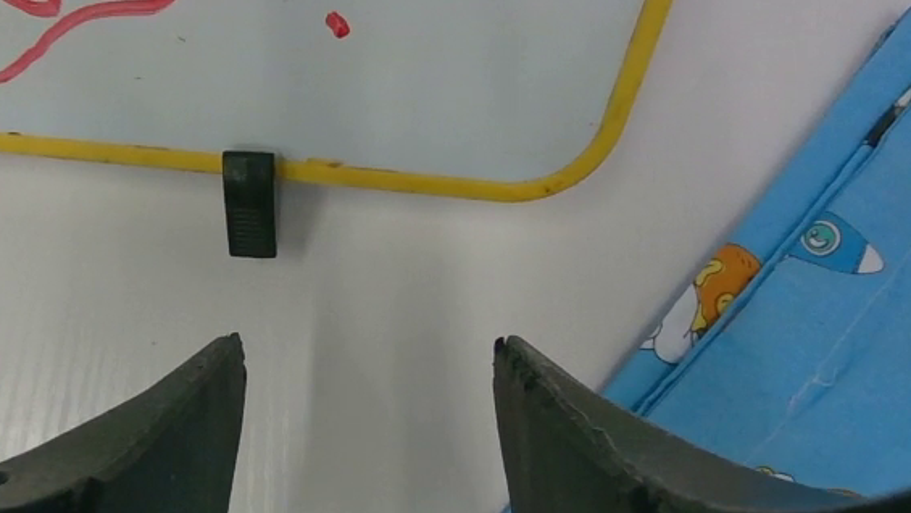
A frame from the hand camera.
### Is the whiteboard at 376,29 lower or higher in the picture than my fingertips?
higher

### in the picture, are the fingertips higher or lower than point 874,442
higher

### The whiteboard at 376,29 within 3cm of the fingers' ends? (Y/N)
N

